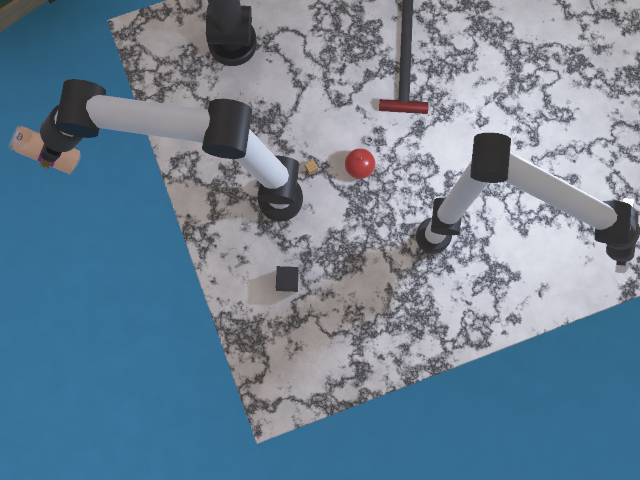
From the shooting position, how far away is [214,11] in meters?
1.783

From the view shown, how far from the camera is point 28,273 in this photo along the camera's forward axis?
2540mm

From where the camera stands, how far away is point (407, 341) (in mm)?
1879

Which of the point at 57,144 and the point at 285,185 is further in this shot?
the point at 285,185

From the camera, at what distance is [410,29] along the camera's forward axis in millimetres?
2005

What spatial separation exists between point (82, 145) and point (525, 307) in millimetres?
1437

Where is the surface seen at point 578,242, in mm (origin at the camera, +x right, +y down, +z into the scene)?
(573, 6, 1932)

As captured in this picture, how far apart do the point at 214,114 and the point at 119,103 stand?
17.9 centimetres

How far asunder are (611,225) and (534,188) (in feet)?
0.632

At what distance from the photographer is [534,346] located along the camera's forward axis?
252.4cm

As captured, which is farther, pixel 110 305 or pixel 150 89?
pixel 110 305

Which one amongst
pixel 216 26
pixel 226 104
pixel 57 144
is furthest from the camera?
pixel 216 26

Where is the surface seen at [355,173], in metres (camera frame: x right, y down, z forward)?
(0.078, -0.145, 1.906)

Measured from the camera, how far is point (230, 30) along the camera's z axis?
73.50 inches

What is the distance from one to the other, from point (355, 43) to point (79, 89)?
72.9 centimetres

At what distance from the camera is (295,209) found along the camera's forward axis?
1.899m

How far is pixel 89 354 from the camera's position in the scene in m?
2.495
